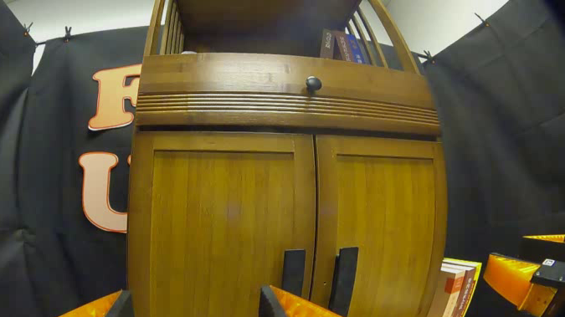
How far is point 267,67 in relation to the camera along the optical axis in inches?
17.45

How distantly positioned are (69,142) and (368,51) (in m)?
1.096

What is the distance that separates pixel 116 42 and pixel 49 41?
388 mm

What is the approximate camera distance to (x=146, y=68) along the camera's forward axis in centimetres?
39.8

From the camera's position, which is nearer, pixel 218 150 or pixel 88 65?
pixel 218 150

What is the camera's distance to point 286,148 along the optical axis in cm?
41.3

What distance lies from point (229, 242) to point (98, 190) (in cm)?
65.3

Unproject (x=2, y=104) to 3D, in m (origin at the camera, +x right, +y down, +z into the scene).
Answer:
(-0.963, -0.259, 0.543)

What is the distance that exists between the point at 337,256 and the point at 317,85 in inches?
11.84

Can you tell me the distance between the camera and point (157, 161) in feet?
1.183

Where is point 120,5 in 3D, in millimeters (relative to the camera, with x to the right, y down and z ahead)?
(-787, -995, 1044)

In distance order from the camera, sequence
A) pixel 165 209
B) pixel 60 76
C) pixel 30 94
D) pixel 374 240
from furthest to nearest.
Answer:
pixel 60 76, pixel 30 94, pixel 374 240, pixel 165 209

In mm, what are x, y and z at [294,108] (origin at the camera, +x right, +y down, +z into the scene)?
(22, -91, 427)

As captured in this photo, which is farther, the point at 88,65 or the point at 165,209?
the point at 88,65

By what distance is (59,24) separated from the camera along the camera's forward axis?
0.896 metres

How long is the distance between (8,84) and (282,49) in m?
1.054

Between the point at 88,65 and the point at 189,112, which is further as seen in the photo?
the point at 88,65

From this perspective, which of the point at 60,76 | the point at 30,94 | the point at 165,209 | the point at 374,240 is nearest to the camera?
the point at 165,209

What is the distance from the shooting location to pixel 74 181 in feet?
2.445

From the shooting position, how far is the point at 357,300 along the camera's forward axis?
0.370 meters

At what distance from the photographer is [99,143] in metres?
0.770

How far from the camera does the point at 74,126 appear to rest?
2.529ft

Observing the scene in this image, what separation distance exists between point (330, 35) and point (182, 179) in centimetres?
67.0
